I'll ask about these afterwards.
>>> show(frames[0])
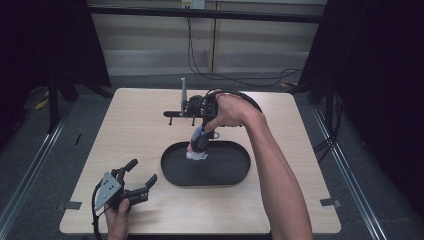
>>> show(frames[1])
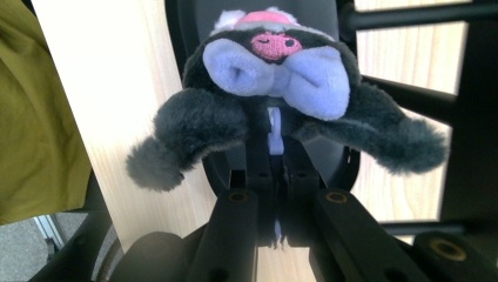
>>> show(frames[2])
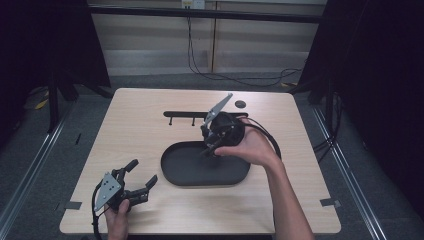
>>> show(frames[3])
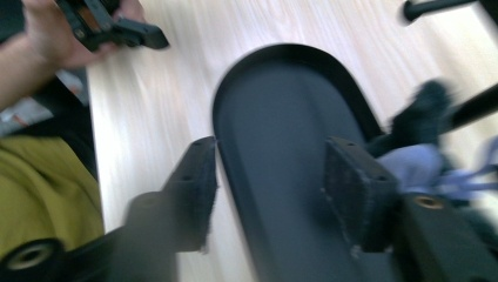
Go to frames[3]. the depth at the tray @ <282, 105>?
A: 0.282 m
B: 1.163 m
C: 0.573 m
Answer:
A
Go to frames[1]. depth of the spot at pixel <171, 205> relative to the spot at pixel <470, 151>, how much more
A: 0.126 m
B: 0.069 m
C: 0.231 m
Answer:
C
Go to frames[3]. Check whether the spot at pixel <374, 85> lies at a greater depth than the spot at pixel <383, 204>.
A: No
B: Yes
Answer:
B
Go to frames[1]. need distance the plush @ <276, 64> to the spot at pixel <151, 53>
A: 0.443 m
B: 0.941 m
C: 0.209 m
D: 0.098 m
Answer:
C
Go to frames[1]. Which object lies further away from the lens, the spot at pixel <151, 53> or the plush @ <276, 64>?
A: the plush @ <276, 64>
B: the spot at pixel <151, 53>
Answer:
B
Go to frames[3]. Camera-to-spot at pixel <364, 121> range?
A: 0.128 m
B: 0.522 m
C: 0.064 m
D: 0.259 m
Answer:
D
